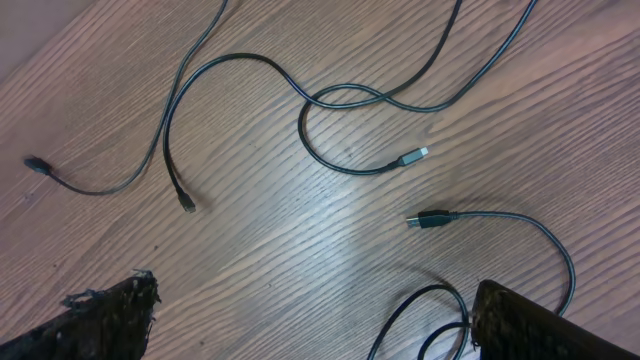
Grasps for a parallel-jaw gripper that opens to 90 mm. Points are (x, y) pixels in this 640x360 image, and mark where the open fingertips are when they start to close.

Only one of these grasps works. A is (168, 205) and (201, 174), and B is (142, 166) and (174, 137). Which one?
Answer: A

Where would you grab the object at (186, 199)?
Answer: [[170, 188], [187, 174]]

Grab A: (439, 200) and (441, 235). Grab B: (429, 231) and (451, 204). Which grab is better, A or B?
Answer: A

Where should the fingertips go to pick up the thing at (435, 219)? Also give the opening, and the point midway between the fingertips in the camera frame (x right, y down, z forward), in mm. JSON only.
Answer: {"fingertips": [[438, 199], [439, 238]], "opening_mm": 39, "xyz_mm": [120, 40, 319]}

